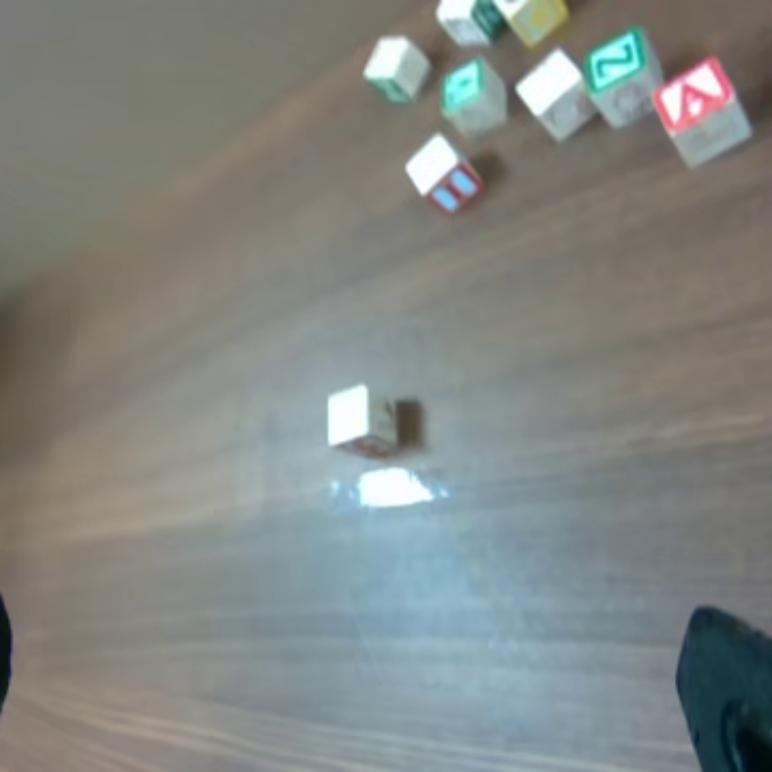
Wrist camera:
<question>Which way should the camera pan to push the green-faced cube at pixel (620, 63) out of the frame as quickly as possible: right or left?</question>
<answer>left</answer>
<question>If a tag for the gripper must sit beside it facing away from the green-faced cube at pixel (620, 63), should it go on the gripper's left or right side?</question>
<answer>left</answer>
